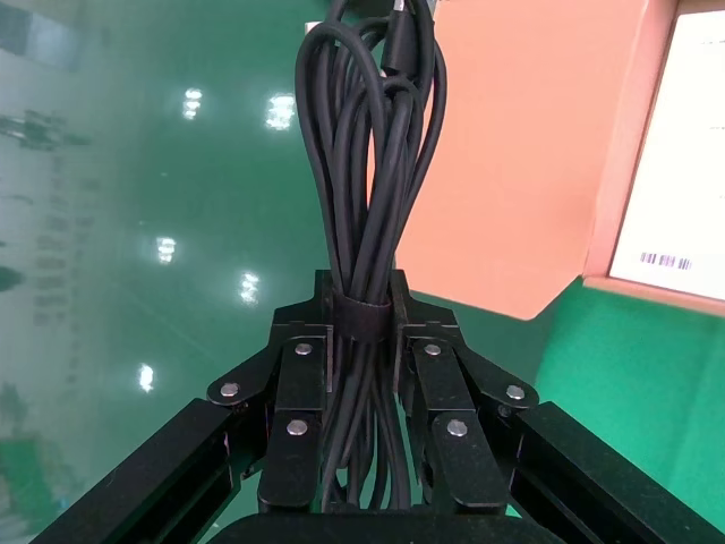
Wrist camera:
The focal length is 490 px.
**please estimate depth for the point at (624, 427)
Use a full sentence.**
The z-distance from the camera to the point at (624, 427) is 40.2 centimeters.

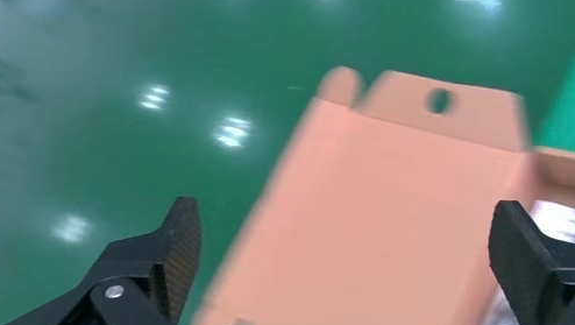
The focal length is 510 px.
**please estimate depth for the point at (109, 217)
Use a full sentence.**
The z-distance from the camera to the point at (109, 217) is 73.4 centimeters.

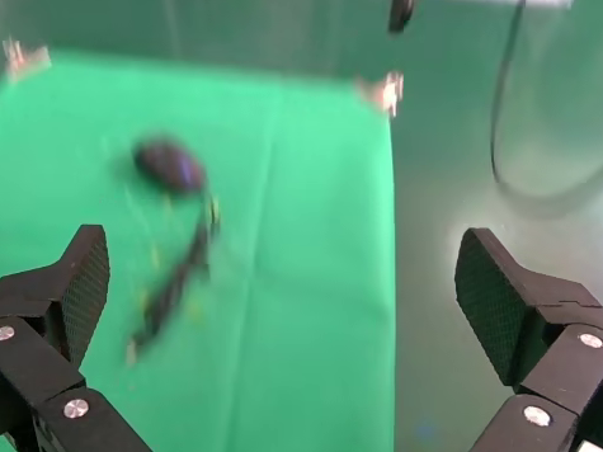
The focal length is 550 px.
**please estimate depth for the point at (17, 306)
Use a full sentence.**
The z-distance from the camera to the point at (17, 306) is 11.2 centimeters.

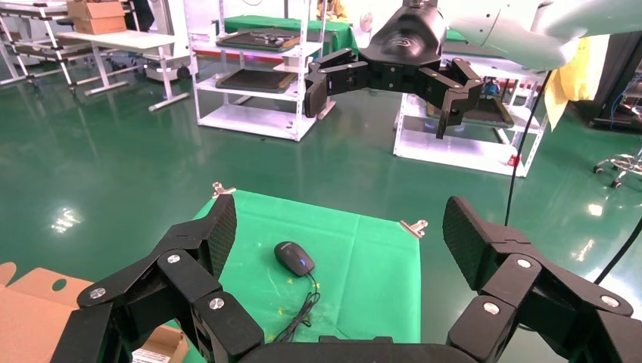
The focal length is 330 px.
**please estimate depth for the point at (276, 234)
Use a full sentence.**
The z-distance from the camera to the point at (276, 234) is 80.3 centimeters.

